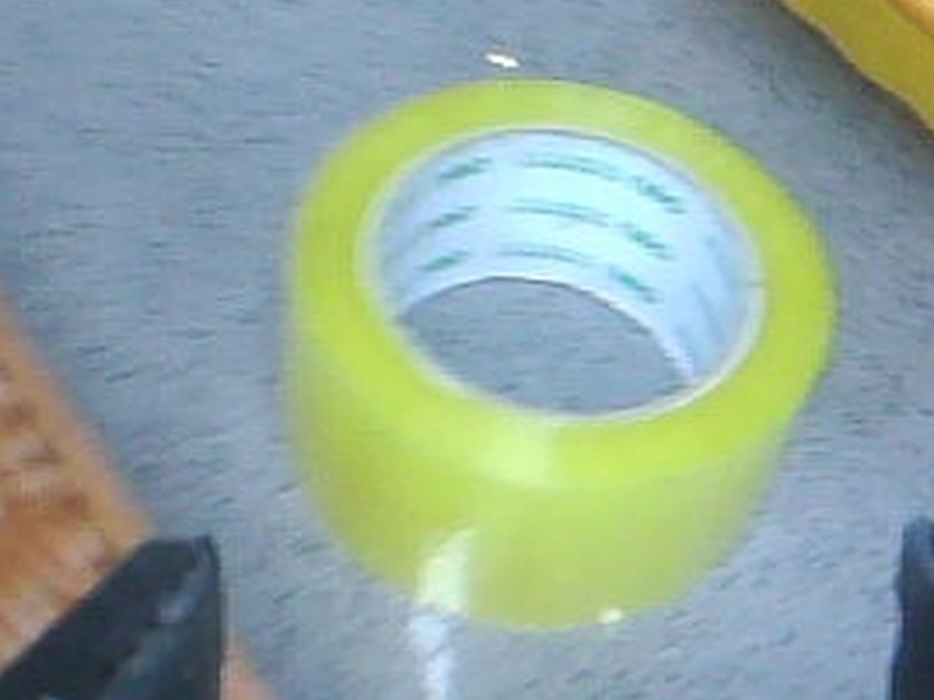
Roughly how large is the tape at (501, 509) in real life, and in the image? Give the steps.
Real span ≈ 11.8 cm
Opposite edges: (548, 626), (571, 84)
Apparent span = sqrt((571 - 548)^2 + (626 - 84)^2) = 542 px
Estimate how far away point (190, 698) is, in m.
0.101
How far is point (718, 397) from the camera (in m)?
0.329
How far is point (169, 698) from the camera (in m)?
0.096
